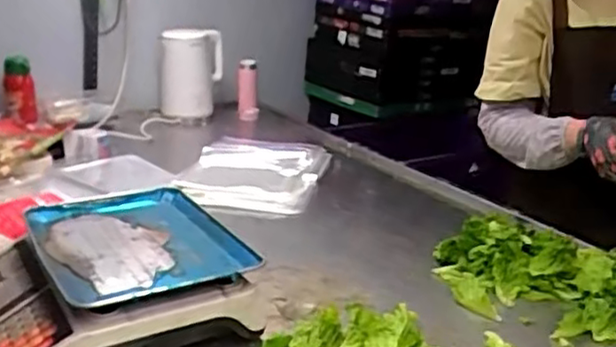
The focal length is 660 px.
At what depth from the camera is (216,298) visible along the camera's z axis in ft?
2.682

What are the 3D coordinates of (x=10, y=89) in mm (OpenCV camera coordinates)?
(-816, -231, 1816)

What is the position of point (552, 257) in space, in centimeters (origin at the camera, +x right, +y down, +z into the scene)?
(37.3, 12.8, 101.4)

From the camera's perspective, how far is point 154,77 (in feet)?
7.039

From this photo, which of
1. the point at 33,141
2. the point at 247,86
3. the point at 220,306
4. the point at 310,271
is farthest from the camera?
the point at 247,86

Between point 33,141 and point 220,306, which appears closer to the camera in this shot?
point 220,306

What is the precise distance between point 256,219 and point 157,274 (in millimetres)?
524

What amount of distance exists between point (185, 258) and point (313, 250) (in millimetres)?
361

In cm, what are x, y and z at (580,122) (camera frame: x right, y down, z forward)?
(40.6, -7.7, 99.2)

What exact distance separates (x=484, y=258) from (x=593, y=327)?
19.8 cm

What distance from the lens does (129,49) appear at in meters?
2.150

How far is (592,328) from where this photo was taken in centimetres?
89.1

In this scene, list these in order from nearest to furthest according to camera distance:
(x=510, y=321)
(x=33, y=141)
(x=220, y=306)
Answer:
(x=220, y=306)
(x=510, y=321)
(x=33, y=141)

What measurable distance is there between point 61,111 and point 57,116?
2.3 centimetres

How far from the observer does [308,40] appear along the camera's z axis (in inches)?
99.84

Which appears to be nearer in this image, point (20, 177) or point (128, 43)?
point (20, 177)

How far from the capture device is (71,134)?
5.703 feet

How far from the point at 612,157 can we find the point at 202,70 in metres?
1.404

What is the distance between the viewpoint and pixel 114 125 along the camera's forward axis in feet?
6.642

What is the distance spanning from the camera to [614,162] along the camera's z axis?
3.000 ft

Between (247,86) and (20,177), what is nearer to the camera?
(20,177)

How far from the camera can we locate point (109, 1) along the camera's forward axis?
6.707 ft

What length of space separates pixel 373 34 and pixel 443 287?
4.449ft
